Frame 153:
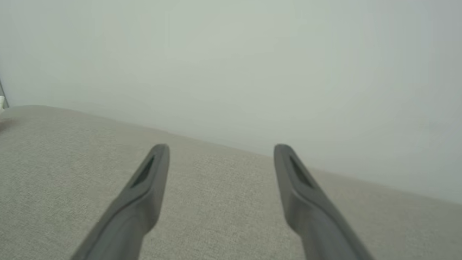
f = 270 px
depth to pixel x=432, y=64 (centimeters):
48.9
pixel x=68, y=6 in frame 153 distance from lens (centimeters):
69.0
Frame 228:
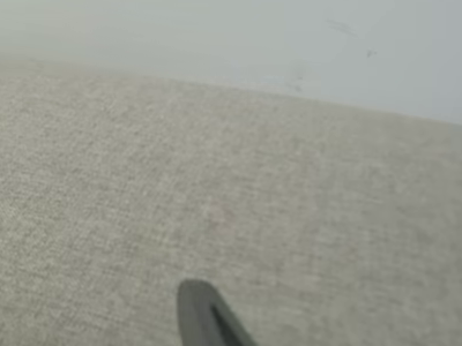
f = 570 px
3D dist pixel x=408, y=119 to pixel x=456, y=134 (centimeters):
1.7
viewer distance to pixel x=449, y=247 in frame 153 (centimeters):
32.3
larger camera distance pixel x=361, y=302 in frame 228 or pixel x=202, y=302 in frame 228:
pixel x=361, y=302 in frame 228
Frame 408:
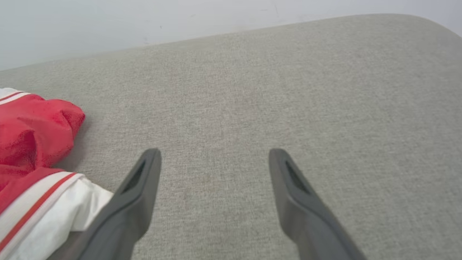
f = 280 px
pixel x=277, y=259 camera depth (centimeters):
16.0
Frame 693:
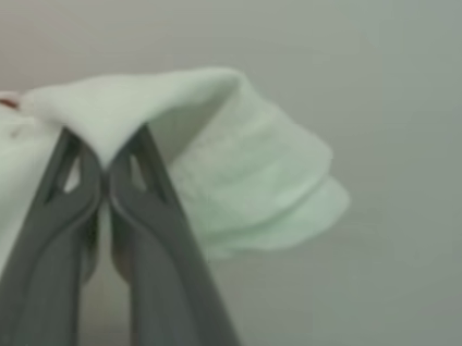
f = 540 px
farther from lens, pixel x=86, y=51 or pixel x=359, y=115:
pixel x=359, y=115
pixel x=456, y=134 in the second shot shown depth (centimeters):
24.5
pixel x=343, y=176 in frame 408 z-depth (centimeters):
19.9
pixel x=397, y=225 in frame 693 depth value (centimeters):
42.4
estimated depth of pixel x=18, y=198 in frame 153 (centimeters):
32.0
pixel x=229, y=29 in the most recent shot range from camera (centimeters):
31.5
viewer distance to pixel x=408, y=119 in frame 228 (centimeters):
24.8
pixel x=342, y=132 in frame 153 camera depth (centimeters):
58.3
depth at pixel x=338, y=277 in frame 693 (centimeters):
45.6
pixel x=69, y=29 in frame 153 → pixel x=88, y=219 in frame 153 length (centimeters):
63.3
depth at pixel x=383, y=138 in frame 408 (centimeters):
22.3
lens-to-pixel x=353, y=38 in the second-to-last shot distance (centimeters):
35.5
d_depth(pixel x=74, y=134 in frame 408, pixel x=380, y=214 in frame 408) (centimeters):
6.4
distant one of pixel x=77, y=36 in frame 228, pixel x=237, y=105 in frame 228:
pixel x=77, y=36 in frame 228
